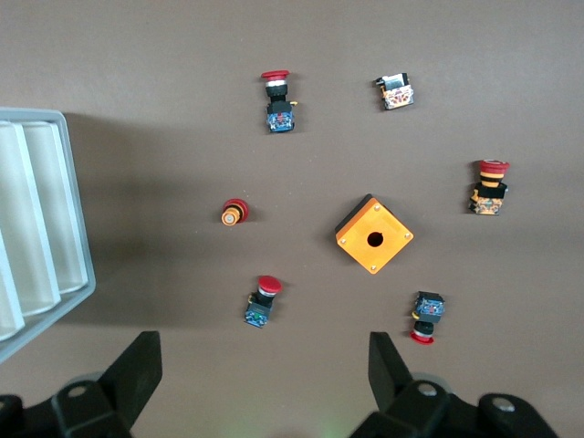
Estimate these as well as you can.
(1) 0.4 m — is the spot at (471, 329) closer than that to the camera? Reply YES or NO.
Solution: NO.
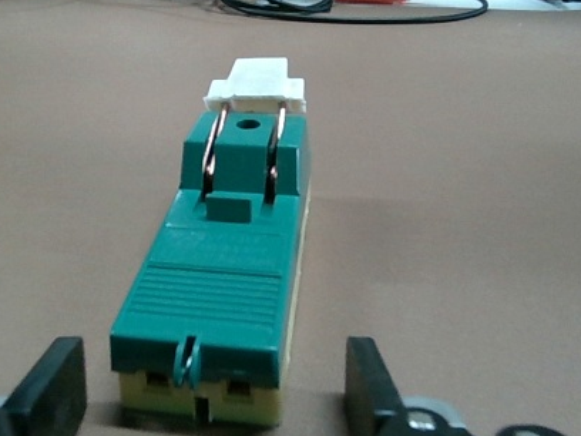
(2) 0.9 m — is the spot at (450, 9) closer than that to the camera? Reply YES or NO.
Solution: YES.
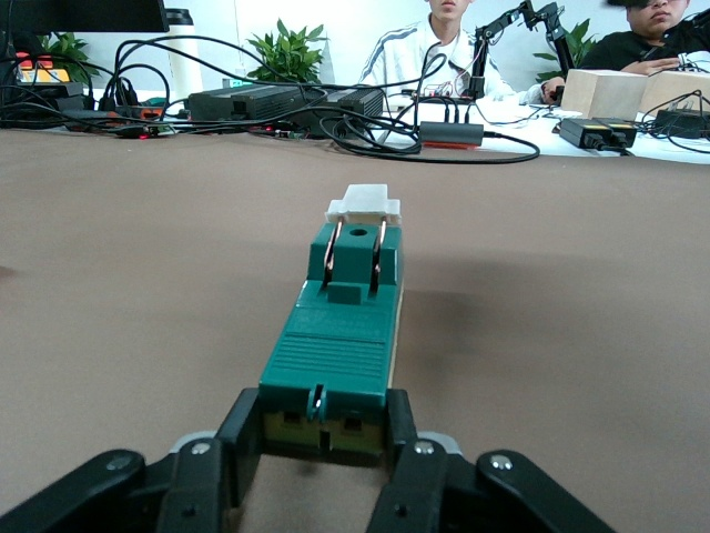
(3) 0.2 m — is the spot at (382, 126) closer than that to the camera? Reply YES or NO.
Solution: NO.
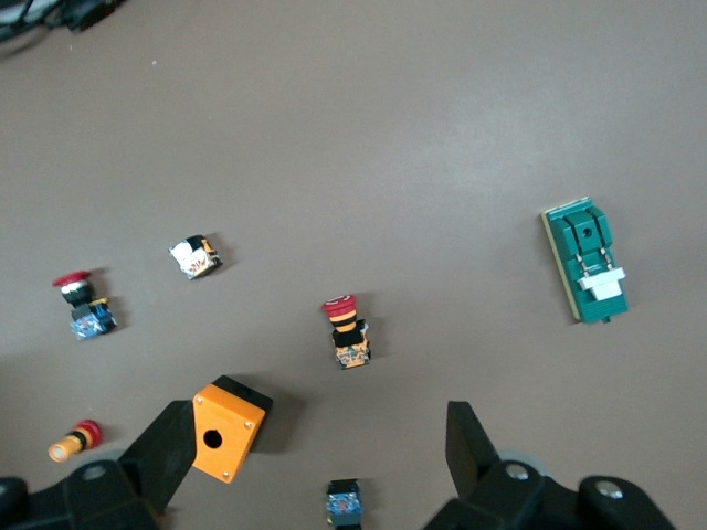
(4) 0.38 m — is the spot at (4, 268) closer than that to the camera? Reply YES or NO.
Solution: NO.
